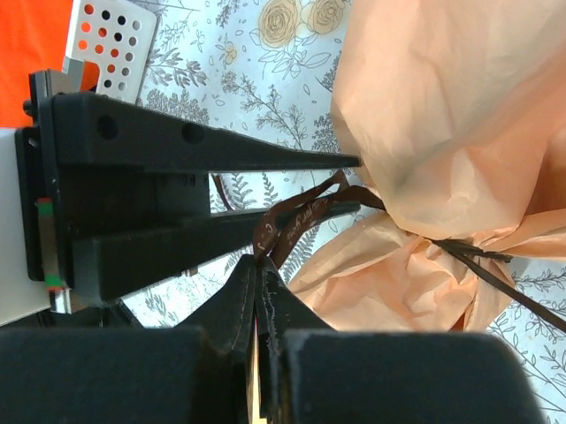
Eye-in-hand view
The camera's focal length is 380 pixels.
9cm — is the ribbon at (304, 212) closer than that to the camera? Yes or no?
no
What distance is there between pixel (427, 285) and the ribbon at (304, 212)?
The distance is about 8cm.
Estimate the distance between the camera and pixel (70, 219).
I'd say 11cm.
how far away is pixel (424, 319) from pixel (73, 98)
18cm
In this picture, how far from the camera is pixel (427, 285)?
Roughly 19cm from the viewpoint.
Give an estimate of the distance between pixel (70, 219) and pixel (86, 323).
Best guess: 37cm.
